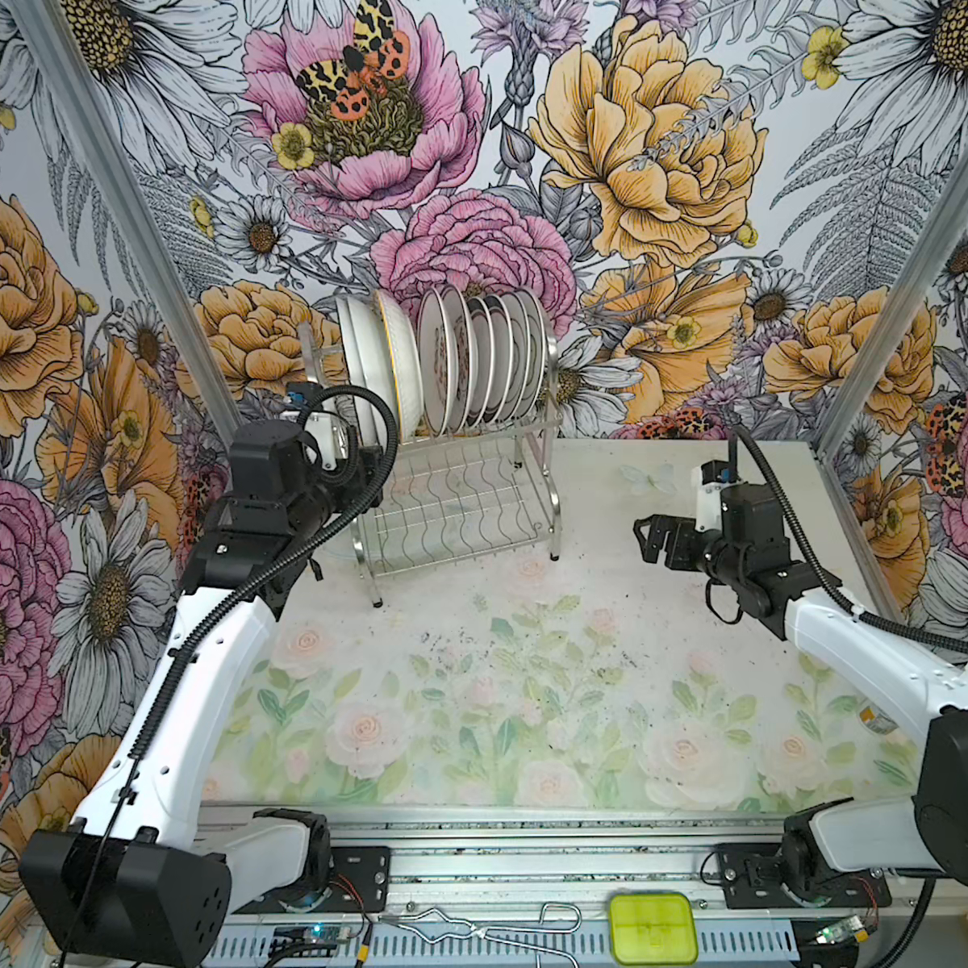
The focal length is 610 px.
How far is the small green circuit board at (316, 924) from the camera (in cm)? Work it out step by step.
Opposite edges: (284, 924), (348, 924)
True span ≈ 7.9 cm
Span in the image = 348 - 284 = 64 px
Distance = focal length * true span / span in the image = 610 * 7.9 / 64 = 75.3 cm
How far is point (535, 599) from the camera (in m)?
1.016
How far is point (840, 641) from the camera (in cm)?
56.1
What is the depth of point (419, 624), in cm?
98.3
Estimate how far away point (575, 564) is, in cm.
106.5
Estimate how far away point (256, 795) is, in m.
0.814
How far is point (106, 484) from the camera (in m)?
0.860
